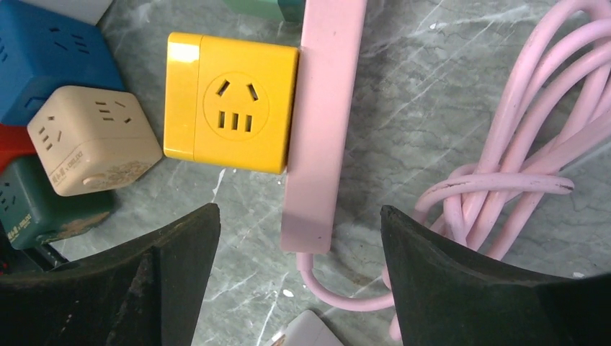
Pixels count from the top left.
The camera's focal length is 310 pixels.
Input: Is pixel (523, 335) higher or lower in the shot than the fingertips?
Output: In the shot, pixel (523, 335) appears lower than the fingertips.
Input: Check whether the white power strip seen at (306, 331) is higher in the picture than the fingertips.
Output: No.
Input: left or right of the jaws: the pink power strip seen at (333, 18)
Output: For the pink power strip seen at (333, 18), it's right.
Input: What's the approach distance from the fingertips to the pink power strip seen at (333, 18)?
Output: About 5.6 cm, forward only.
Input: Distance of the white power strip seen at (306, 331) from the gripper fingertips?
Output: My estimate: 9.7 cm.
